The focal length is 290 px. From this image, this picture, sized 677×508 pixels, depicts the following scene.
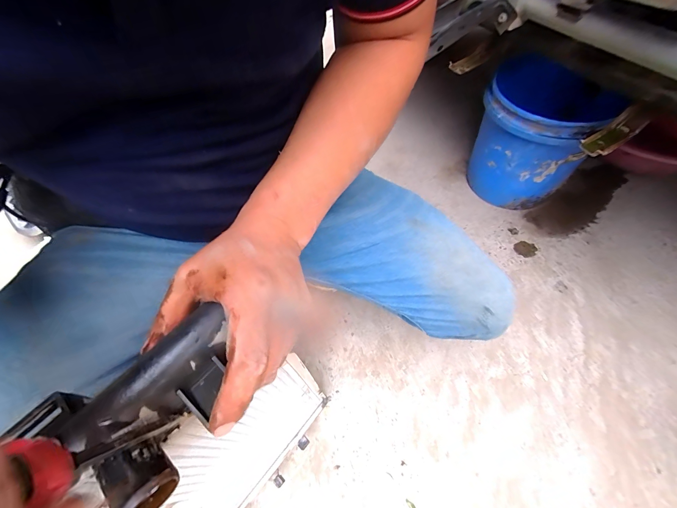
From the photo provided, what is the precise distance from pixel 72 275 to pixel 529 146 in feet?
2.552

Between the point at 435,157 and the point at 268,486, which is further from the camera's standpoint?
the point at 435,157

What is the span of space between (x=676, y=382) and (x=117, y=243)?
0.935 meters

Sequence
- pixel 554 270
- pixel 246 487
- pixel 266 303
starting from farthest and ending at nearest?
pixel 554 270
pixel 246 487
pixel 266 303

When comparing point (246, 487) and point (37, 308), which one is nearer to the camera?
point (37, 308)

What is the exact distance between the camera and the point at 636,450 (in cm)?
49.9

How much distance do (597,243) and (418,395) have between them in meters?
0.571

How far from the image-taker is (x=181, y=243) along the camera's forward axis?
0.348 metres

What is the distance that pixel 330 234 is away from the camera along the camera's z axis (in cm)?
39.8

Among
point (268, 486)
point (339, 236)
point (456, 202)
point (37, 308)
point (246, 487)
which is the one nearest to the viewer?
point (37, 308)

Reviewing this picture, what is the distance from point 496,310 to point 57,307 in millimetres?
498

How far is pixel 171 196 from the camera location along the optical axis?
26.1cm

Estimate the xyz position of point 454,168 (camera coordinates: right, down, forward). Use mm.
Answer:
(337, -247, 855)

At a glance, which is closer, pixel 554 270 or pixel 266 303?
pixel 266 303

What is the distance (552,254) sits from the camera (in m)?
0.706

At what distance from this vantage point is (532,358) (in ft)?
1.920

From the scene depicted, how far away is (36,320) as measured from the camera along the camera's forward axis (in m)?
0.249

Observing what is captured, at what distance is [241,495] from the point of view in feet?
1.464

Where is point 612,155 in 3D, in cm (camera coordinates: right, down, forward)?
(79.5, -28.6, 85.4)

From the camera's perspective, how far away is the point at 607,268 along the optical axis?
2.211 ft

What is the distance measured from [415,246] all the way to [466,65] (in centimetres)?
42.3

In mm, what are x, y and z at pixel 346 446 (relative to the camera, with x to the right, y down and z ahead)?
(14, 351, 537)

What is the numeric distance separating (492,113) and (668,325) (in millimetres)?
562
